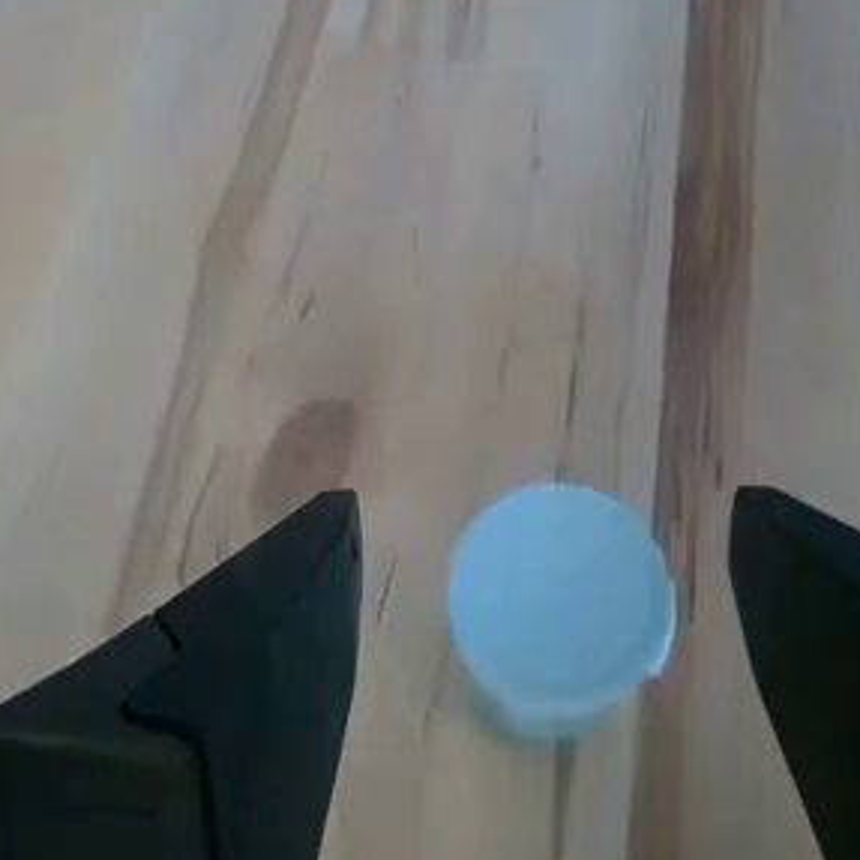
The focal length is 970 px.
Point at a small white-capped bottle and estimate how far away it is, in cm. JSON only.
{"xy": [558, 606], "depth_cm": 11.3}
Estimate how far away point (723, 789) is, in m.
0.159
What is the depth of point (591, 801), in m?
0.159
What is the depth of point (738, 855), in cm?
15.5
